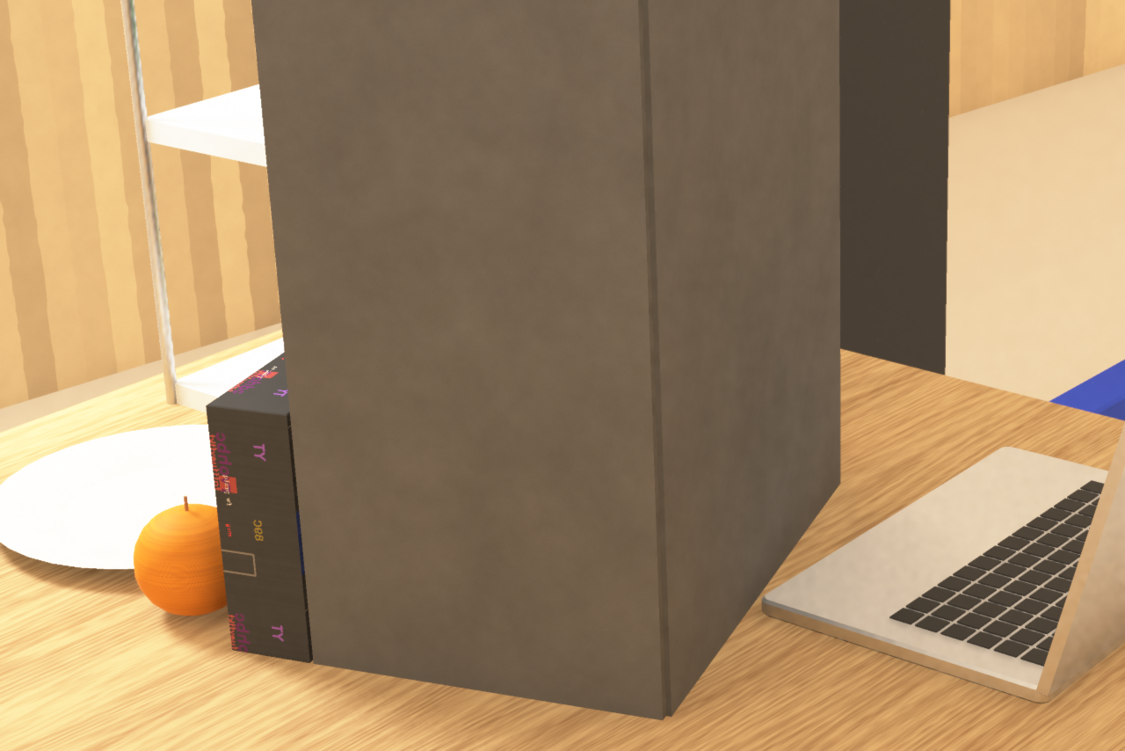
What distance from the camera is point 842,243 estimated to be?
3.40 metres

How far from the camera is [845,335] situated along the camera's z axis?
3.45 metres

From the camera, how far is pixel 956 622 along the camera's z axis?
4.870 feet

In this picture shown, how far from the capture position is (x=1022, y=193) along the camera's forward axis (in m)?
5.24

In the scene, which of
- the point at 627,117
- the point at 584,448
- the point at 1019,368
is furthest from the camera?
the point at 1019,368

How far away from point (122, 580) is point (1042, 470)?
0.66m

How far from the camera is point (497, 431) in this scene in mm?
1383

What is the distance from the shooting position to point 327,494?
1447 mm

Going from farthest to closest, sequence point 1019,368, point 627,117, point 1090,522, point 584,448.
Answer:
point 1019,368 → point 1090,522 → point 584,448 → point 627,117

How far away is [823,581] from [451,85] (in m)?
0.45

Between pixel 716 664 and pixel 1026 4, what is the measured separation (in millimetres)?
4744

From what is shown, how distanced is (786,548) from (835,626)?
0.12 metres

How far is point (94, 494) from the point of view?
5.771 feet

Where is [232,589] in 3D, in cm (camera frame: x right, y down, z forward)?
(-21.2, 13.7, 150.2)

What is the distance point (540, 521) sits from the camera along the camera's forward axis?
1.39m

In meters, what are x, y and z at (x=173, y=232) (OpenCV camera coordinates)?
(-0.736, -0.270, 4.428)

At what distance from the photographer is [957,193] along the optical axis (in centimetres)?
525.7

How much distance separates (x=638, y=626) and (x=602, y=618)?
23 mm

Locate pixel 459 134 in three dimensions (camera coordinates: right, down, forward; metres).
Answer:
(-0.058, -0.136, 1.323)

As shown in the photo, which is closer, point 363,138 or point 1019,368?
point 363,138

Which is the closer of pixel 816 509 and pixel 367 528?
pixel 367 528

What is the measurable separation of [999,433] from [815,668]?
0.41 meters

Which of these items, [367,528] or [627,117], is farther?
[367,528]
